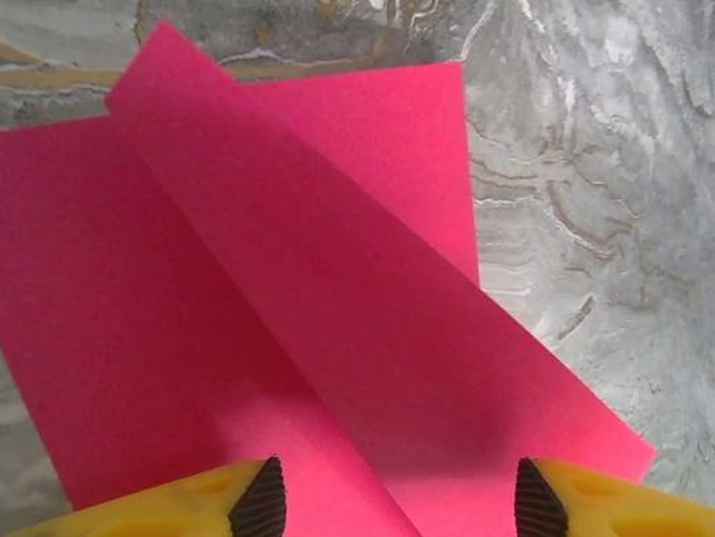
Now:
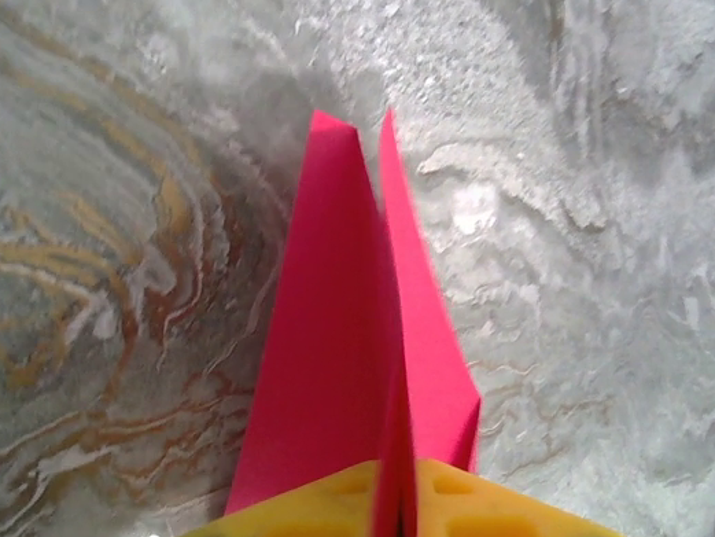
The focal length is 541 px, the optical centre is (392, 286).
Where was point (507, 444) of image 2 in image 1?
[613, 275]
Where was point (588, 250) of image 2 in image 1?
[695, 130]
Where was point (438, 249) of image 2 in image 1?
[591, 63]
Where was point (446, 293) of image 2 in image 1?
[591, 107]
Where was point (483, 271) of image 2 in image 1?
[618, 102]
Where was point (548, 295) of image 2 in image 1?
[661, 155]
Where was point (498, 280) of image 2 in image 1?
[628, 118]
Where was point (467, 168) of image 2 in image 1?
[620, 0]
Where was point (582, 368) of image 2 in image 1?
[676, 241]
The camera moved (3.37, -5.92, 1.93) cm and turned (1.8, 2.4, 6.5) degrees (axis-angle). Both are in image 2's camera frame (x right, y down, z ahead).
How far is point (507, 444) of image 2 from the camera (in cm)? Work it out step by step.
In image 1: (613, 275)
Lens distortion: small
Corrected for the turn = (613, 275) rotated by (-1.8, -2.4, -6.5) degrees = (585, 269)
Disparity in y = 269 − 444 = -175 px
Pixels from centre = 269 − 286 = -17 px
Depth = (focal length × move down − pixels from centre × move ahead) / disparity = (541 × (-5.92) − (-17) × 1.93) / (-175) = (-3202.72 − (-32.81)) / (-175) = -3169.91 / (-175) = 18.1 cm
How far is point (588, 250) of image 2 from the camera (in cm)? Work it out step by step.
In image 1: (695, 130)
Lens distortion: small
Corrected for the turn = (695, 130) rotated by (-1.8, -2.4, -6.5) degrees = (645, 120)
Disparity in y = 120 − 250 = -130 px
Pixels from centre = 120 − 286 = -166 px
Depth = (focal length × move down − pixels from centre × move ahead) / disparity = (541 × (-5.92) − (-166) × 1.93) / (-130) = (-3202.72 − (-320.38)) / (-130) = -2882.34 / (-130) = 22.2 cm
